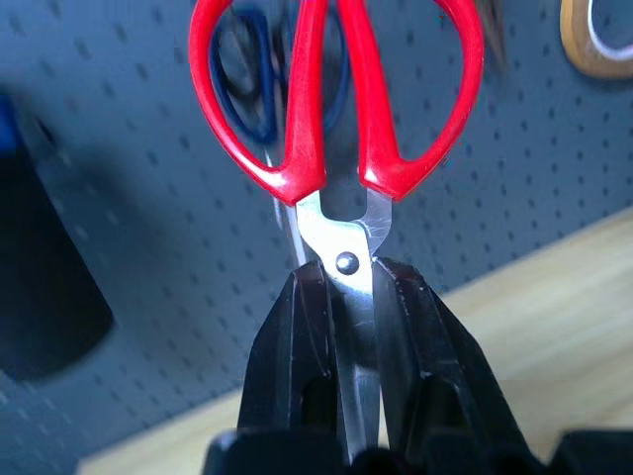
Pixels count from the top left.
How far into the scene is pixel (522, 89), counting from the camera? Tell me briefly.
The depth of pixel (522, 89) is 11.1 inches.
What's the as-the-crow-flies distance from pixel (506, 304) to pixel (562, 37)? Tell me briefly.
The vector from pixel (506, 304) to pixel (562, 37) has a length of 8.1 inches.
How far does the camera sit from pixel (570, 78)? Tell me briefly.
Seen from the camera, pixel (570, 78) lies at a depth of 11.2 inches.
